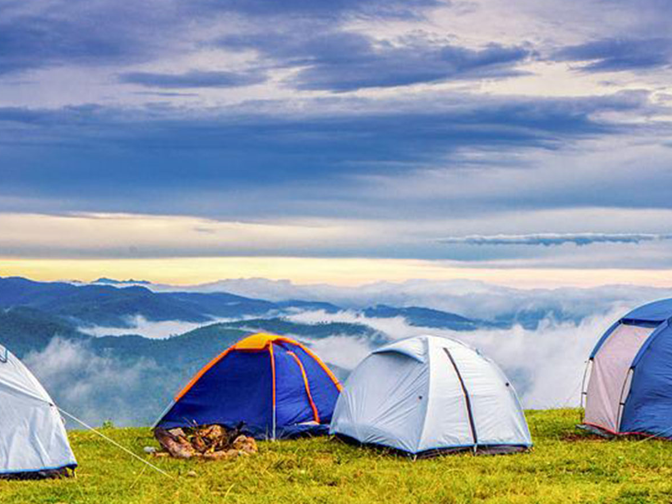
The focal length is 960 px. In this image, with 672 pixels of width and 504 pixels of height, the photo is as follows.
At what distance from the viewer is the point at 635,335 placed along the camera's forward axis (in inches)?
793

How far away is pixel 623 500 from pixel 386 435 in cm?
477

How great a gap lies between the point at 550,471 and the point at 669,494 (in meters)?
2.19

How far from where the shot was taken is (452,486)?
45.5 ft

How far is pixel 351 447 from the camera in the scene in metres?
17.7

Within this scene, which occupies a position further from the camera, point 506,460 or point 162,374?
point 162,374

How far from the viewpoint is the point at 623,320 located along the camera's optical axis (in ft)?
68.1

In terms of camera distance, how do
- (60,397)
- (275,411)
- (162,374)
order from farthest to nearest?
(162,374) > (275,411) > (60,397)

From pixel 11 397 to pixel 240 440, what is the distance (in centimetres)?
410

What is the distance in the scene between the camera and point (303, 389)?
19.6 meters

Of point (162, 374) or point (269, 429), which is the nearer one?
point (269, 429)

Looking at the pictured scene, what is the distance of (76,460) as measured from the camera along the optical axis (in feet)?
53.5

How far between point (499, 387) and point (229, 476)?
17.2ft

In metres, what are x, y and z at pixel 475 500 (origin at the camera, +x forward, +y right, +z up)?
(13.07, 1.90, -3.37)

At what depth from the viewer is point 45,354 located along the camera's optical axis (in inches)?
1759

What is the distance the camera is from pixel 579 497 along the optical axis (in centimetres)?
1332

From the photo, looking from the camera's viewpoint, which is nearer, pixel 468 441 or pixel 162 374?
pixel 468 441

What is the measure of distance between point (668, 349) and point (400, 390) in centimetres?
570

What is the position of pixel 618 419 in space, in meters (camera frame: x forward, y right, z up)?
(19.32, 5.70, -3.37)

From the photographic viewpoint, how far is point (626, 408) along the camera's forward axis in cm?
1923

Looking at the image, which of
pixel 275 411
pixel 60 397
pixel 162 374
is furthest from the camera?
pixel 162 374

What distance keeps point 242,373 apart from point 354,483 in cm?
566

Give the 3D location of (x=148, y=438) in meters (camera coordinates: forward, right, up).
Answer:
(19.31, -3.74, -3.72)
